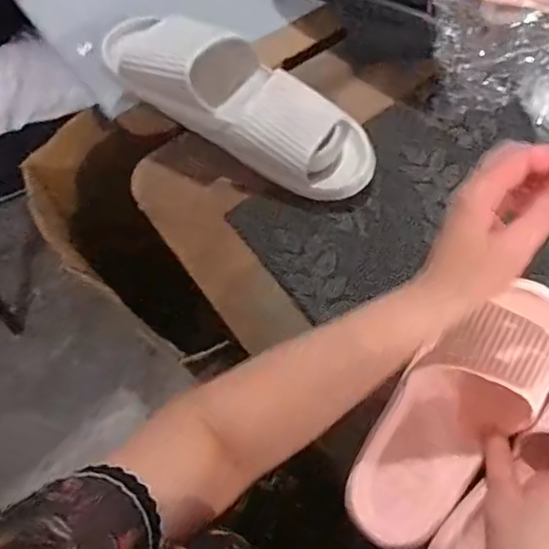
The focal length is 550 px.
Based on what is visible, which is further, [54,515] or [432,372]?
[432,372]

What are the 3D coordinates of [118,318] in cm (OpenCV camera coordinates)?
(-35.2, 10.1, 131.2)

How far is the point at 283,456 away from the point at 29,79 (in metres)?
0.724

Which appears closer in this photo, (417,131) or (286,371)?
(286,371)

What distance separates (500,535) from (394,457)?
0.326ft

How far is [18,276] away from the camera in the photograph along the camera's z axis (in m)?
1.269

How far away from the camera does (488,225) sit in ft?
1.175

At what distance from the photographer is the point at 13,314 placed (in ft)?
4.208

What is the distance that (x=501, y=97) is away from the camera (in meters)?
0.569

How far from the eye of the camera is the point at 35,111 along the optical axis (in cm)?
91.6

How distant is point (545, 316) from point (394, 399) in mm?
161

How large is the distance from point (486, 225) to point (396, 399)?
174mm

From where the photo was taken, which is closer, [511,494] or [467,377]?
[511,494]

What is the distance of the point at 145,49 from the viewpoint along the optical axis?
0.572m

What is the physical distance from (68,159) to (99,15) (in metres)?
0.194

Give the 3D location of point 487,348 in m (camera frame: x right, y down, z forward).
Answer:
(0.176, 0.062, 0.443)

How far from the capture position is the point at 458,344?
1.474 ft

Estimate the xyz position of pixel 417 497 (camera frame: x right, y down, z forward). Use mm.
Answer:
(116, 180, 438)

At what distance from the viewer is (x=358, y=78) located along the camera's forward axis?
641 mm

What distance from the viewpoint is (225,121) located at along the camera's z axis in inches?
21.79

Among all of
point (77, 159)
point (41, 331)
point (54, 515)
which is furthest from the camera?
point (41, 331)

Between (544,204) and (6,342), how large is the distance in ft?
3.982

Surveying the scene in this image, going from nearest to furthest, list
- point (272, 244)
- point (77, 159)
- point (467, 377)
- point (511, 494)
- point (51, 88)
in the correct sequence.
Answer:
point (511, 494) < point (467, 377) < point (272, 244) < point (77, 159) < point (51, 88)
